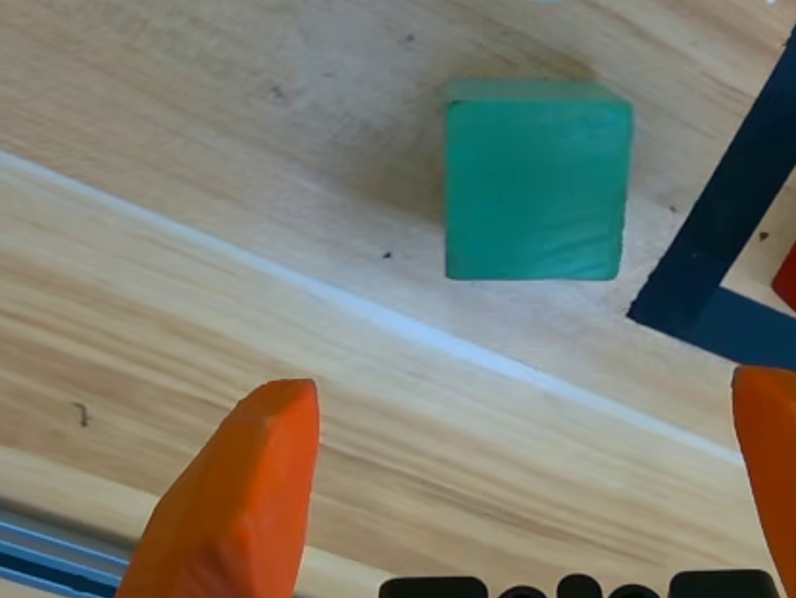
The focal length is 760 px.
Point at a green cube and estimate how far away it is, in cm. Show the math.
Pixel: (535, 150)
Endpoints: (447, 179), (627, 179)
Size in pixels = 627 - 447 = 180 px
Actual size ≈ 4.0 cm
Depth = focal length × actual size / size in pixels = 760 × 4.0 / 180 = 16.9 cm
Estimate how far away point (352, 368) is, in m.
0.228
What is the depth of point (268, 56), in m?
0.189
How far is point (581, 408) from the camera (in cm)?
23.8
